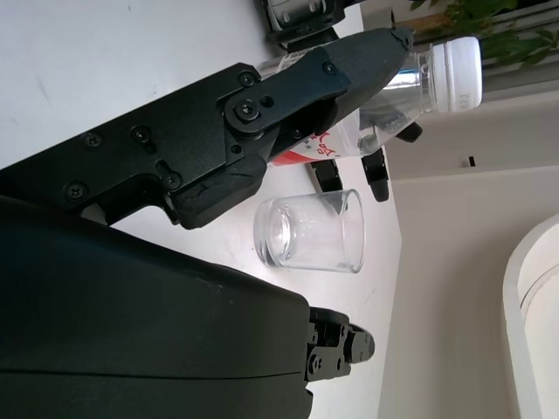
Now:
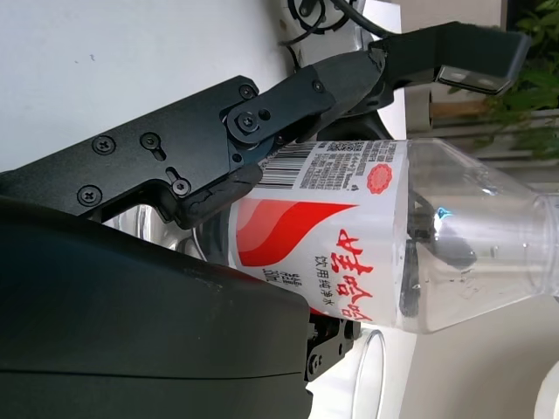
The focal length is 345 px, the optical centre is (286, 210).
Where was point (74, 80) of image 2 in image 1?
[121, 27]
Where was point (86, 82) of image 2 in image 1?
[127, 27]
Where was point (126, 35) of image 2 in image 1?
out of view
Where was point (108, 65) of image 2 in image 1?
[137, 13]
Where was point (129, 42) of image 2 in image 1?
out of view
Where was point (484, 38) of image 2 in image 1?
out of view
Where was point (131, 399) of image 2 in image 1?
on the gripper
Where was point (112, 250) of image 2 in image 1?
on the gripper
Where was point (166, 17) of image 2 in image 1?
out of view
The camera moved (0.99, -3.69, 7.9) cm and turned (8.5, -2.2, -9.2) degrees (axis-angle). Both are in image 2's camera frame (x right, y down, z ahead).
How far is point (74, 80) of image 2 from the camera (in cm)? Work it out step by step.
In image 1: (121, 27)
Lens distortion: small
Corrected for the turn = (121, 27) rotated by (-8.5, 2.2, 9.2) degrees = (172, 70)
Parallax in x = 172 − 74 = 98 px
Pixels from centre = 172 − 286 = -114 px
Depth = (focal length × move right − pixels from centre × move ahead) / parallax = (345 × 0.99 − (-114) × 7.9) / 98 = (341.55 − (-900.6)) / 98 = 1242.15 / 98 = 12.7 cm
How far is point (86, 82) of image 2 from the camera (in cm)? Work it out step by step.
In image 1: (127, 27)
Lens distortion: small
Corrected for the turn = (127, 27) rotated by (-8.5, 2.2, 9.2) degrees = (177, 71)
Parallax in x = 177 − 86 = 91 px
Pixels from centre = 177 − 286 = -109 px
Depth = (focal length × move right − pixels from centre × move ahead) / parallax = (345 × 0.99 − (-109) × 7.9) / 91 = (341.55 − (-861.1)) / 91 = 1202.65 / 91 = 13.2 cm
